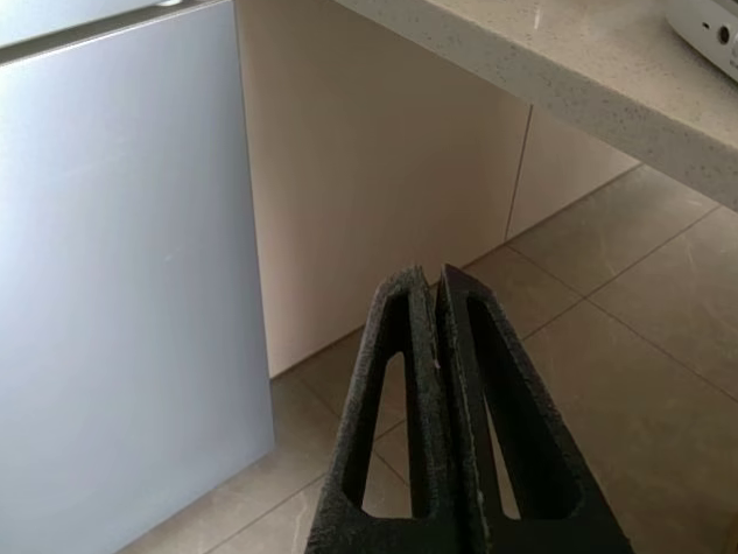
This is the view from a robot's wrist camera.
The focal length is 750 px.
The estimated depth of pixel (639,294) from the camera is 158 cm.
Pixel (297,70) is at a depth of 97 cm.
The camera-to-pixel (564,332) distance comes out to 150 cm.
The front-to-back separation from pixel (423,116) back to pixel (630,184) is 69 cm.
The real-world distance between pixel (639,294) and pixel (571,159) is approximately 32 cm.
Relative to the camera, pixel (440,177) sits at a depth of 129 cm.
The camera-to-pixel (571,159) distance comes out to 155 cm.
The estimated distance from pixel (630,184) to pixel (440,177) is 77 cm.
